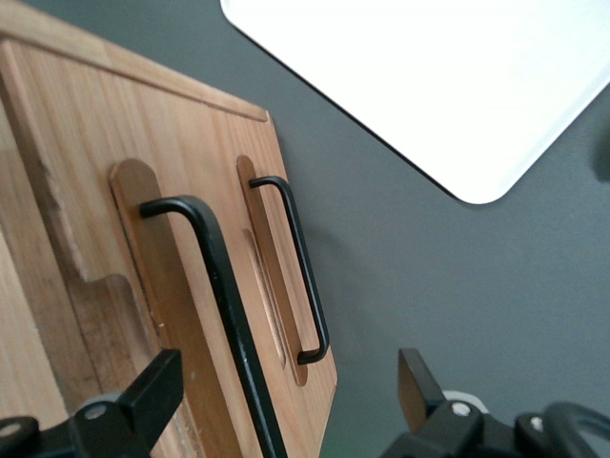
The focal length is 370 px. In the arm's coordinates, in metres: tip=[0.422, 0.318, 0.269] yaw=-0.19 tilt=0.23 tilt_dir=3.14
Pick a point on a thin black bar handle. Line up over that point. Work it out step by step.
Thin black bar handle: pixel (308, 357)
Where the gripper would land: (357, 233)
Offset right in the picture ≈ -0.030 m
Offset up in the picture ≈ -0.088 m
Picture right, in the arm's axes = (cos(yaw), sin(yaw)) = (cos(-0.19), sin(-0.19)) = (0.982, -0.189)
Picture up, in the arm's axes = (-sin(yaw), cos(yaw)) = (0.189, 0.982)
Move = offset right * picture right + offset up * picture up = -0.030 * (0.982, -0.189) + (-0.088) * (0.189, 0.982) = (-0.046, -0.081) m
Goal = tip + move = (0.422, 0.318) + (-0.046, -0.081) = (0.376, 0.237) m
Distance to move = sqrt((-0.046)^2 + (-0.081)^2) = 0.093 m
Already lined up (within 0.02 m)? 0.093 >= 0.02, so no
